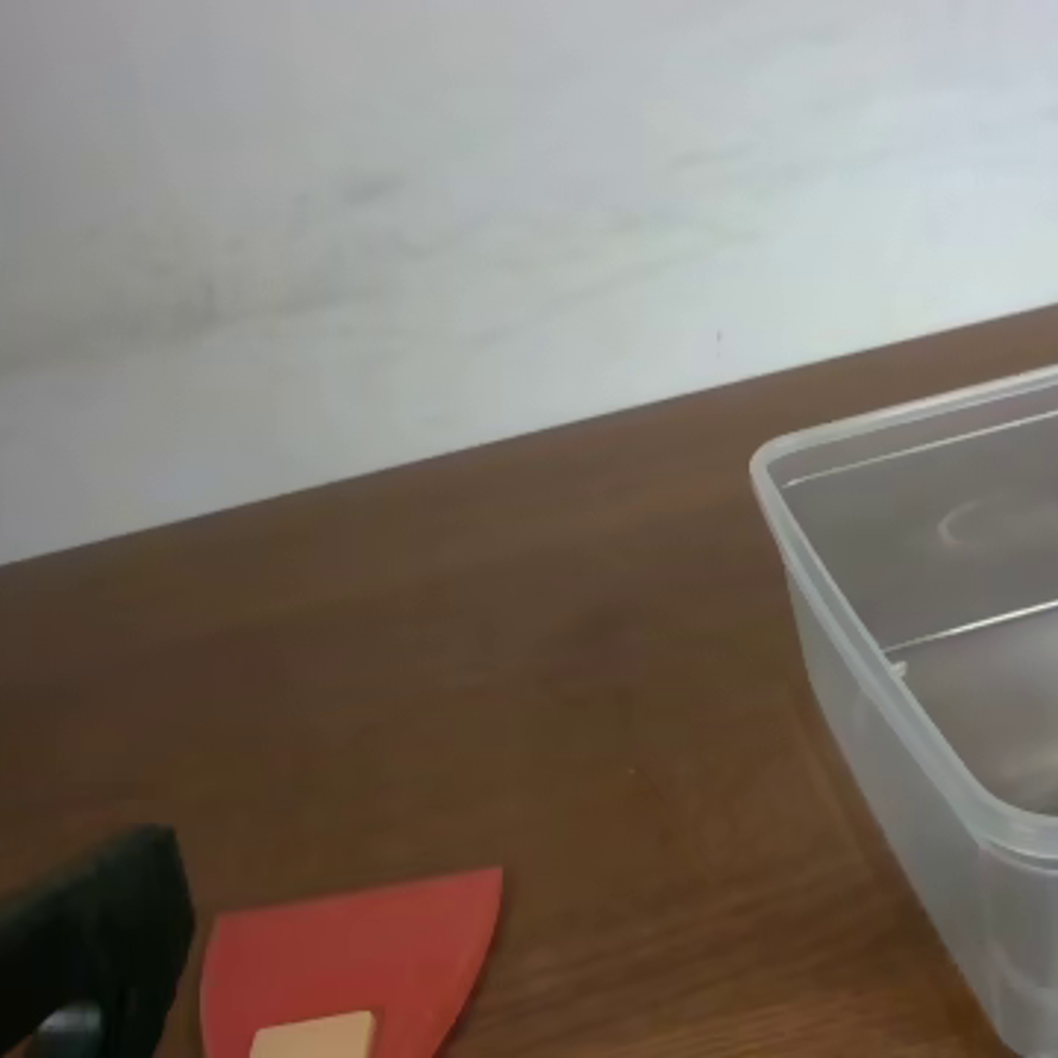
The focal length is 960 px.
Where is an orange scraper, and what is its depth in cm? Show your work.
Pixel: (339, 974)
Edges: (201, 1006), (482, 958)
Size in pixels = √((482 - 201)² + (1006 - 958)²) = 285 px
Real size ≈ 8.4 cm
Depth = focal length · real size / size in pixels = 960 · 8.4 / 285 = 28.3 cm
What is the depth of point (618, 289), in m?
0.595
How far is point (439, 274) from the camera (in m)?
0.571
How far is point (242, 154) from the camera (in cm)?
52.4
